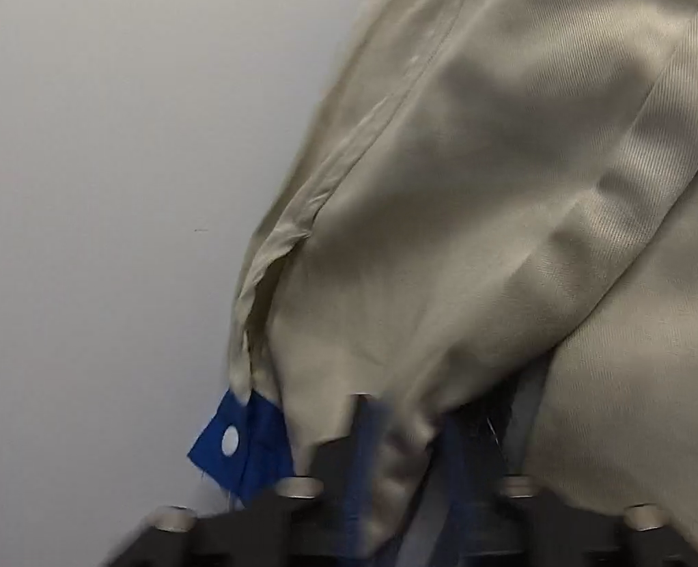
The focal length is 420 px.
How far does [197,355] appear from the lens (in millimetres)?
332

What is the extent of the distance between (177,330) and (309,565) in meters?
0.288

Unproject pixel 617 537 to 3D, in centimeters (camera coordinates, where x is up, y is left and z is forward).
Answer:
(-4.6, -4.7, 5.4)

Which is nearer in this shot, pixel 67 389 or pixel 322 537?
pixel 322 537

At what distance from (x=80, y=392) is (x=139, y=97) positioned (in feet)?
0.757

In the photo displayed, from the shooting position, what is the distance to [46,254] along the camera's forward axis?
0.252 m

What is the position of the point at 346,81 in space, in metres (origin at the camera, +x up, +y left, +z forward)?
(0.105, 0.004, 0.201)

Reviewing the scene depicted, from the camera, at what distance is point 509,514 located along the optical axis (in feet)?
0.217

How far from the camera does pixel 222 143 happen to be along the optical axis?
30.7 cm

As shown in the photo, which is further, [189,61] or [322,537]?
[189,61]

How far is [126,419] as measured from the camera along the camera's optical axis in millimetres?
306

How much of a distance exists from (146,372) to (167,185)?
0.149 m

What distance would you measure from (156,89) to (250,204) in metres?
0.123

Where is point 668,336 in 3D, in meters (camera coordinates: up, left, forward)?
(-0.013, -0.078, 0.081)

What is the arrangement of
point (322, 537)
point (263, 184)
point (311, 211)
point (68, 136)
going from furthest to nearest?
point (263, 184)
point (68, 136)
point (311, 211)
point (322, 537)

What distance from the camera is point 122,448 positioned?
0.307m

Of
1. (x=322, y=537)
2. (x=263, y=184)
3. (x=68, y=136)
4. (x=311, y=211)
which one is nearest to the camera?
(x=322, y=537)

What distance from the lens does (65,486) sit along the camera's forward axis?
0.280 m

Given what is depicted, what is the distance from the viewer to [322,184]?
0.185m

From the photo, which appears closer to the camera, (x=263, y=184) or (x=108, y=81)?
(x=108, y=81)

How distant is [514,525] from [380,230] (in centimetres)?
11.8

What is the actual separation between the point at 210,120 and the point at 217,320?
0.160m

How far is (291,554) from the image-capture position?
6.4 cm
